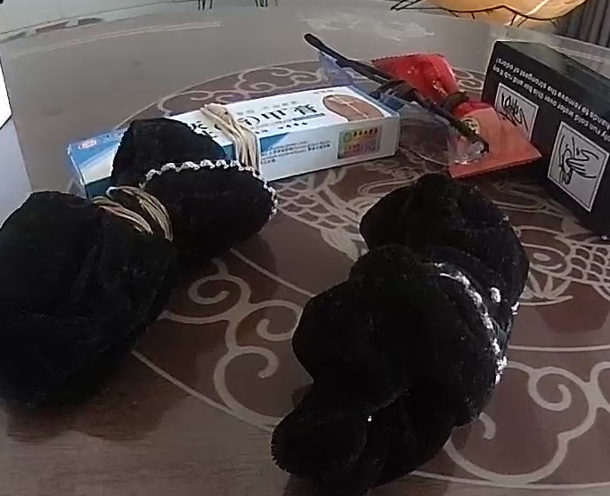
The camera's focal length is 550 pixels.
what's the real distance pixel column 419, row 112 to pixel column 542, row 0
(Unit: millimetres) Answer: My estimate is 1766 millimetres.
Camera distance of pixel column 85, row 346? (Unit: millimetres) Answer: I'd say 134 millimetres.
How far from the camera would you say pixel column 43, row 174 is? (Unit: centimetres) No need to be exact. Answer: That's 25 centimetres.
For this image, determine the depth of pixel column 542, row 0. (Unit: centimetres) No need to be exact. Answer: Approximately 164 centimetres.
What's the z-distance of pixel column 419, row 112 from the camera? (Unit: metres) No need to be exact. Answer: That's 0.26 metres.
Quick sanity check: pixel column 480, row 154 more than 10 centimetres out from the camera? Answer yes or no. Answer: Yes.
